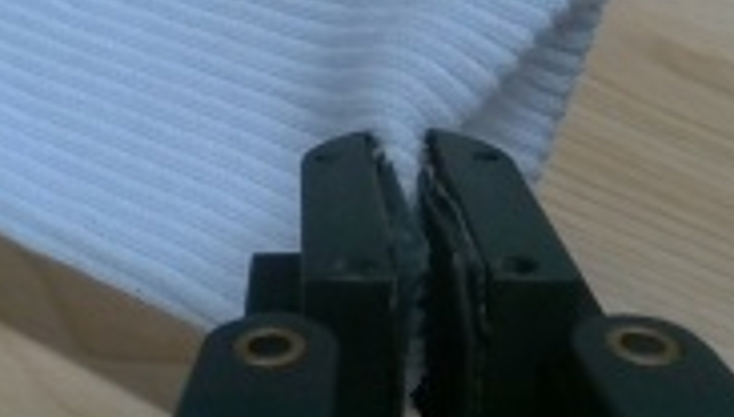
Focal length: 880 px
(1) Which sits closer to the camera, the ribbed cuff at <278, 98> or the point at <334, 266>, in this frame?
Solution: point at <334, 266>
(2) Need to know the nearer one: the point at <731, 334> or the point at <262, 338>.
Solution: point at <262, 338>
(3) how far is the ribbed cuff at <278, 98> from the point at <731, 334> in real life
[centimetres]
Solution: 9.5
